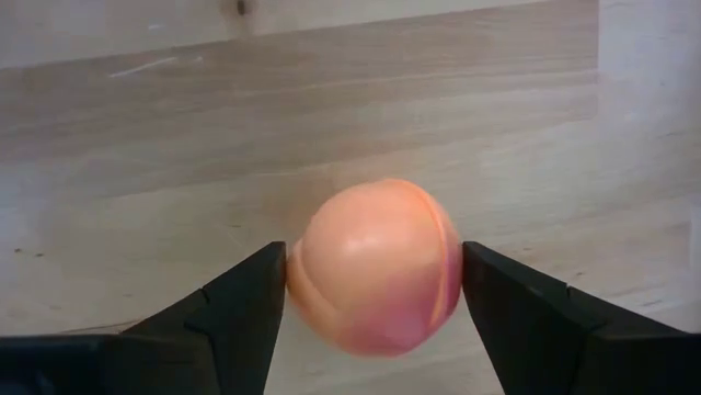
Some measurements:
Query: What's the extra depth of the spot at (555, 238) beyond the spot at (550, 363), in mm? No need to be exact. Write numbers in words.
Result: seventy-four millimetres
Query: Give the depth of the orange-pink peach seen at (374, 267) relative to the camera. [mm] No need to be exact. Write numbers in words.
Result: ninety-four millimetres
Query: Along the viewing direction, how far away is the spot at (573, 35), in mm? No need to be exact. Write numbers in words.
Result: one hundred twenty-seven millimetres
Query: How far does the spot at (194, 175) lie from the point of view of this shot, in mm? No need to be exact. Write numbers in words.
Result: one hundred nineteen millimetres
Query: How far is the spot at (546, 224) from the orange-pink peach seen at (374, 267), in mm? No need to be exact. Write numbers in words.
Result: eighty-six millimetres
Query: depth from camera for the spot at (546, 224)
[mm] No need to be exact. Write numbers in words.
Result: one hundred forty-one millimetres
